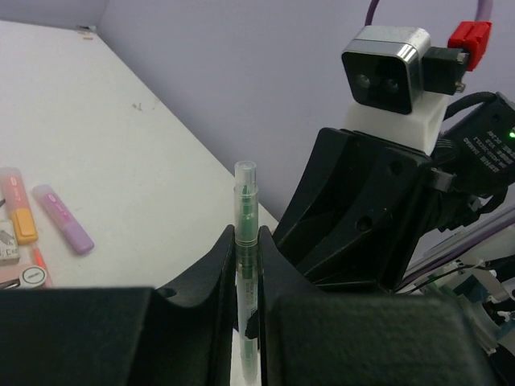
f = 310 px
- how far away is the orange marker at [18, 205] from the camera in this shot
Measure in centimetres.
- around 40 centimetres
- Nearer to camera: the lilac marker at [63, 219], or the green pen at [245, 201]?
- the green pen
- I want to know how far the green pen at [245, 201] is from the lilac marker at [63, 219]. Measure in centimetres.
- around 41 centimetres
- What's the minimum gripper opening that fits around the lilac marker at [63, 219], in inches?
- around 1 inch
